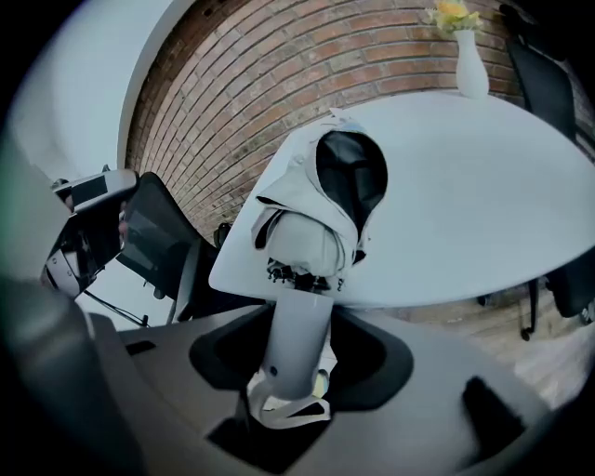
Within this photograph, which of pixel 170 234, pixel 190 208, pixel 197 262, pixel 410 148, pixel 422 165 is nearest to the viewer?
pixel 422 165

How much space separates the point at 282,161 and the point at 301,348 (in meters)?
0.36

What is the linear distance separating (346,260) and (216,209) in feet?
3.95

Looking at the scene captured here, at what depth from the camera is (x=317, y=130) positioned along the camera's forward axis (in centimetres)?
35.6

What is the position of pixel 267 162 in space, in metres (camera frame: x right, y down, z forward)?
(-0.159, -0.374, 0.637)

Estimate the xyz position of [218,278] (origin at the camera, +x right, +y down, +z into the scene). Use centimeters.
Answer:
(-11.3, 5.7, 17.5)

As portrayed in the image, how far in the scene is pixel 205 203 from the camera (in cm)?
97.8

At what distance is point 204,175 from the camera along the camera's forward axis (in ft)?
2.45

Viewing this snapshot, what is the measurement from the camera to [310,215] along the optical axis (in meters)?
0.09

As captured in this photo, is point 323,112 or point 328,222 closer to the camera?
point 328,222

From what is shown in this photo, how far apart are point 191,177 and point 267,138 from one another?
637 mm

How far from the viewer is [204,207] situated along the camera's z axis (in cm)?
103.3

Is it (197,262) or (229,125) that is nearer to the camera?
(197,262)

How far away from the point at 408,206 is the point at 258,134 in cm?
65.7

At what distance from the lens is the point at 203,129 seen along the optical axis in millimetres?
504

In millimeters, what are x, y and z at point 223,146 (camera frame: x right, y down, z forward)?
(-380, -459, 581)

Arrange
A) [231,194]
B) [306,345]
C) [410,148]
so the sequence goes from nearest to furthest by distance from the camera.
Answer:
1. [306,345]
2. [410,148]
3. [231,194]

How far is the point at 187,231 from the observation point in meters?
0.48

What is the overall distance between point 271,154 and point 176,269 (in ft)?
2.24

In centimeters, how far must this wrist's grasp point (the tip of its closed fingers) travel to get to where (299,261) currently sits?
4.6

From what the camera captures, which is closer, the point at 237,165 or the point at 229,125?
the point at 229,125

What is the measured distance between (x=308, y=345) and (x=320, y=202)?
9.0cm

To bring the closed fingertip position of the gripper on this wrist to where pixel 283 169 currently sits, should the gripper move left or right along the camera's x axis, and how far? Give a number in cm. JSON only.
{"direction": "left", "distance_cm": 2.8}

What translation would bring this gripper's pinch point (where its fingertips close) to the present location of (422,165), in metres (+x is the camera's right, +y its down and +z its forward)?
(0.145, -0.134, 0.011)

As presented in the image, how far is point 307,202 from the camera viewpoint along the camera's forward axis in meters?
0.09

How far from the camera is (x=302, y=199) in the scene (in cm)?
8.7

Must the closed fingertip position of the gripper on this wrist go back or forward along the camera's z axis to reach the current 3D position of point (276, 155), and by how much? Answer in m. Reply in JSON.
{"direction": "forward", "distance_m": 0.265}
